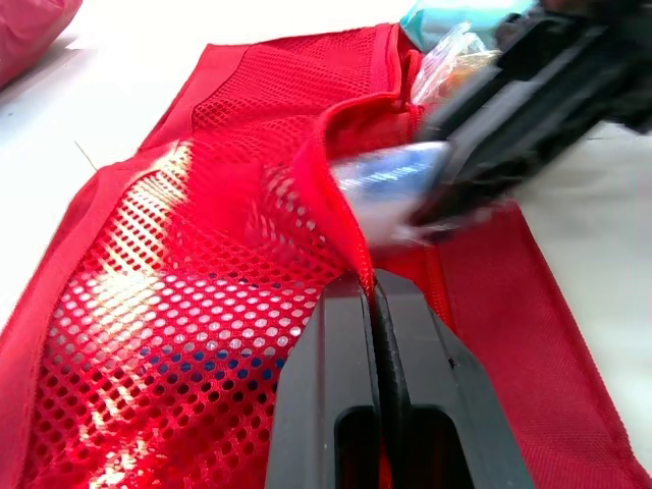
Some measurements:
Operator: Looking at this photo, is point (36, 164) or point (394, 115) farther from where the picture was taken?
Robot: point (36, 164)
Operator: How far off is point (394, 115) from point (531, 215) in cm?
Robot: 6.8 cm
Operator: Give me the range from the camera to point (537, 258). I need it in cm.
Robot: 12.9 cm
Operator: Which one is closer up, point (186, 214) or point (198, 370)?
Robot: point (198, 370)
Operator: How far is point (531, 215) from where the picture was taken in cm?
Robot: 14.1 cm
Operator: If I'm looking through this camera, how far away is point (568, 239) in cm?
Robot: 13.3 cm
